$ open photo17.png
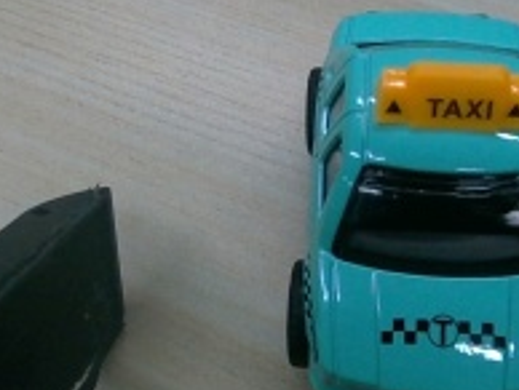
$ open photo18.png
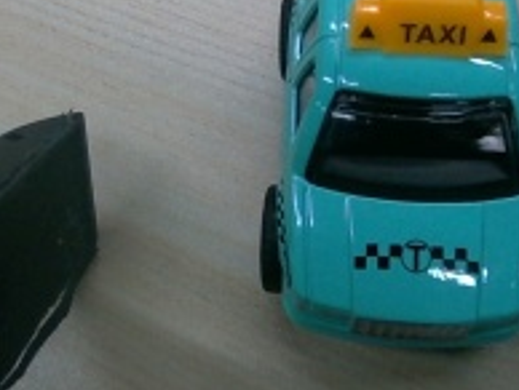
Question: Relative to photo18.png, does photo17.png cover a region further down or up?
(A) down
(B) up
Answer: B

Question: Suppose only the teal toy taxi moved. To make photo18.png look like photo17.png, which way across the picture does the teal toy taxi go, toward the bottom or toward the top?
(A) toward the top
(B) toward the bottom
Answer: B

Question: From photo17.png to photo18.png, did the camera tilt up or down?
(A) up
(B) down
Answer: B

